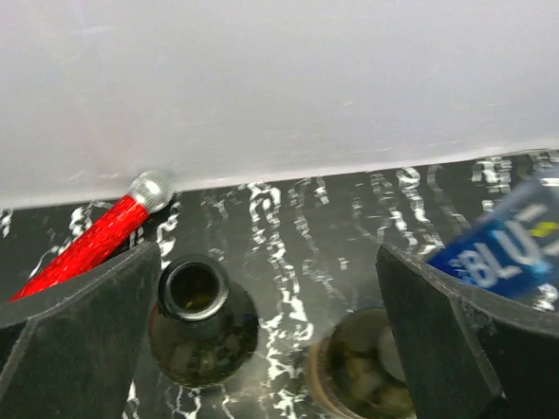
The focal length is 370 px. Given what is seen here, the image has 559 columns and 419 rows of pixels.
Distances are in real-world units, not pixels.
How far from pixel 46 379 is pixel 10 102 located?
1.197 ft

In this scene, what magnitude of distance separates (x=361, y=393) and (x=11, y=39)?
14.56 inches

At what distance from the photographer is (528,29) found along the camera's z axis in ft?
1.252

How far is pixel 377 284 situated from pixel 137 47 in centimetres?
36.9

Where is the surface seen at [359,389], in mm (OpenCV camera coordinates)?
(49, 110, 228)

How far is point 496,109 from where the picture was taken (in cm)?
49.1

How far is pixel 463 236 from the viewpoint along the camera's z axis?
0.295 metres

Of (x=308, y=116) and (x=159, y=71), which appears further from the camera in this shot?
(x=308, y=116)

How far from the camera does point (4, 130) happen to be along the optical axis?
14.53 inches

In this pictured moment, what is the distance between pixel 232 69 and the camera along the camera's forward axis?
1.178ft

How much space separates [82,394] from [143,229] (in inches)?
15.86

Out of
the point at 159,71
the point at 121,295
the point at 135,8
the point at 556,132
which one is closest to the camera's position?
the point at 121,295

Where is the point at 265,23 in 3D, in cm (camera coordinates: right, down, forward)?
(-1.2, -16.2, 32.1)

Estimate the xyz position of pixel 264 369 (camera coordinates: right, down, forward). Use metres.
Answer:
(-0.017, 0.176, 0.407)

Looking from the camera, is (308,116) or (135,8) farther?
(308,116)

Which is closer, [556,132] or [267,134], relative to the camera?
[267,134]

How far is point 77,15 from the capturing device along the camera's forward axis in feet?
0.933

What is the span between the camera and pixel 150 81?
0.353 meters

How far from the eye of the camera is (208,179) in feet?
1.660

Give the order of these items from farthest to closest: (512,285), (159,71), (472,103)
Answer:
(472,103), (159,71), (512,285)

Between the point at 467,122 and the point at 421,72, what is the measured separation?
0.142m

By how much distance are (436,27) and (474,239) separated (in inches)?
8.40

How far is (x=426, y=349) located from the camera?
4.12 inches
